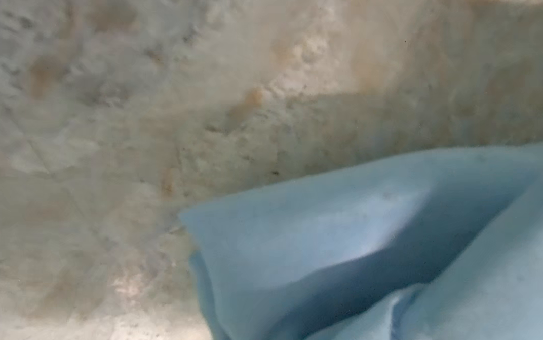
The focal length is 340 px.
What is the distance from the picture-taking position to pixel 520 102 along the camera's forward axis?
87 millimetres

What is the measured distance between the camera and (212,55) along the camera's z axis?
0.256ft

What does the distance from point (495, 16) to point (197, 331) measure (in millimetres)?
109

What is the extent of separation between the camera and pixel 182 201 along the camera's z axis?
3.40 inches

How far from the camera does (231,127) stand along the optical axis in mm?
82

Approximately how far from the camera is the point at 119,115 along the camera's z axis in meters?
0.080

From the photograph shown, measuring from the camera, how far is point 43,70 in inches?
3.01

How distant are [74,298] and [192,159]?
0.154 ft

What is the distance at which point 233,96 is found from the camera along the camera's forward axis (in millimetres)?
81

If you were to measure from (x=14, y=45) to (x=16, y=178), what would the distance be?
0.084ft

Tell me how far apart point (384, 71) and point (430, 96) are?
0.014 m

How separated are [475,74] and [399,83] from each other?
0.067 feet

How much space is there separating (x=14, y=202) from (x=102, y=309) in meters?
0.032

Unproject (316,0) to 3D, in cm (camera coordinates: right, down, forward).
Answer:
(1.0, -3.3, 7.7)

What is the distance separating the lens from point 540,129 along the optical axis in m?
0.089

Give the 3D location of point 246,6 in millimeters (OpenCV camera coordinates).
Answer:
(-5, -31, 76)

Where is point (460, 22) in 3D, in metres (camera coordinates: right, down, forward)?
(0.045, -0.032, 0.080)

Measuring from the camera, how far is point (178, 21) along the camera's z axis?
0.249 feet
